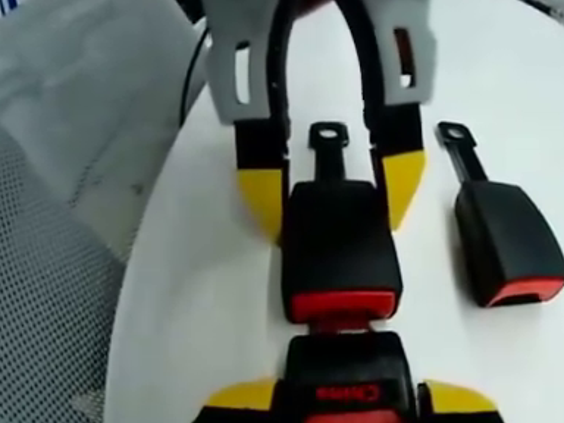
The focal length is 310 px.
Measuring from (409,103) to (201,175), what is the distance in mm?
143

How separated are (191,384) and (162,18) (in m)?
0.340

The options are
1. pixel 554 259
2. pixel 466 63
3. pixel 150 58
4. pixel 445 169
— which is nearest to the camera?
pixel 554 259

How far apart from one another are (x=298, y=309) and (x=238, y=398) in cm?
4.8

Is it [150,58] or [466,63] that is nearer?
[150,58]

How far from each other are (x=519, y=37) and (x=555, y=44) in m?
0.170

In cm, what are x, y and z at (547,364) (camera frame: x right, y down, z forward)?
(13.4, 7.7, 10.2)

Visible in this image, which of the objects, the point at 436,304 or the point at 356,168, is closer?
the point at 436,304

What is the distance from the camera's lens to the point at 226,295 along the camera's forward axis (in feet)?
0.500

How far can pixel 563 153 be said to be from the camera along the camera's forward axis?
200 millimetres

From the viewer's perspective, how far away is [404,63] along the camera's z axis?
0.117 m

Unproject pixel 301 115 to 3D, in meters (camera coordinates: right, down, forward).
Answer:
(0.014, -0.078, 0.245)

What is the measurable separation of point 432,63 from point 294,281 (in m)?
0.110

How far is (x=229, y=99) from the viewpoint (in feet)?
0.412

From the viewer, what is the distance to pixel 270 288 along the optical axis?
0.500 ft

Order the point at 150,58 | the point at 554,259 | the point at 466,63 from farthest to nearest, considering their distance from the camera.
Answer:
the point at 466,63, the point at 150,58, the point at 554,259

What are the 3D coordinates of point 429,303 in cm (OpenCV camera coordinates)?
(7.2, 4.5, 13.6)

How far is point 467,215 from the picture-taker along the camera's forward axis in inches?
5.71

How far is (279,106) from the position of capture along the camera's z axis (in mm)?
130

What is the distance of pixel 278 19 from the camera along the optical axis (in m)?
0.112

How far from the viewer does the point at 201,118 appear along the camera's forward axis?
0.259 m

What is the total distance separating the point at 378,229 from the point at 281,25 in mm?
100

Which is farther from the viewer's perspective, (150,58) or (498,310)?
(150,58)
